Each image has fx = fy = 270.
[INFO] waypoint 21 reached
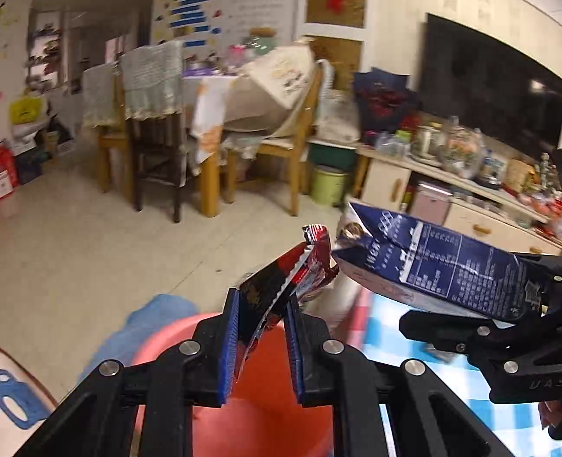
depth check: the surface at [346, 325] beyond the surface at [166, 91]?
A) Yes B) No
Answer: B
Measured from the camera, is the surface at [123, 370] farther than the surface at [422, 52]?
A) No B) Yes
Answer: A
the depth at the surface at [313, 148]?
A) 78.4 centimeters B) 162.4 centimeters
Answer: B
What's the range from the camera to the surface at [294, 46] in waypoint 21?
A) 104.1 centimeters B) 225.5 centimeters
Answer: A
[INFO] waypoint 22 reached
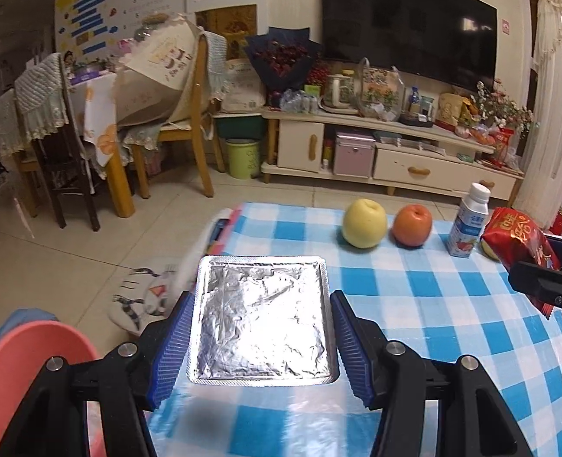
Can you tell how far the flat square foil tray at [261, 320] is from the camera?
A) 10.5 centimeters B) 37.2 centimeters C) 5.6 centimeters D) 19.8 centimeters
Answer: A
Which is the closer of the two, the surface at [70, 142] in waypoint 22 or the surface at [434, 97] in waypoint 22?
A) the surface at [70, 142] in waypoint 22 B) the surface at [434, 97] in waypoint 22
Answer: A
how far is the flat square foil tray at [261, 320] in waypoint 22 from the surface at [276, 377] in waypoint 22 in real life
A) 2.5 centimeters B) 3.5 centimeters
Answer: A
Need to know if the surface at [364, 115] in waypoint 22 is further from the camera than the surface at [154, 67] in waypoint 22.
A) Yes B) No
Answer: A
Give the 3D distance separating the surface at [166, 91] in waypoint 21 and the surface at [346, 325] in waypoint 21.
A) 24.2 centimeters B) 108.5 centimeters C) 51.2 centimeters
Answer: B
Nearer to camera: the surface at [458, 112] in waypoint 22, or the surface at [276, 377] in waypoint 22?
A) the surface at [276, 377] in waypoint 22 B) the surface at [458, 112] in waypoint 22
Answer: A
